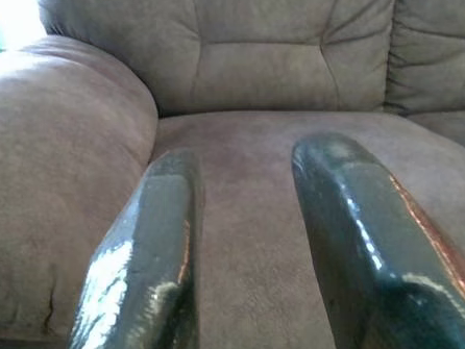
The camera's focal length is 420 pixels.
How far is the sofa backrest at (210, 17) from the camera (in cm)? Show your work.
Actual size: about 66.4 cm
Edges: (42, 17), (391, 17)
Size in pixels = 391 - 42 = 349 px
Distance from the camera = focal length * actual size / size in pixels = 420 * 66.4 / 349 = 79.9 cm
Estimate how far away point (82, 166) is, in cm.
38.3
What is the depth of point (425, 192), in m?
0.49
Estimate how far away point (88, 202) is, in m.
0.35
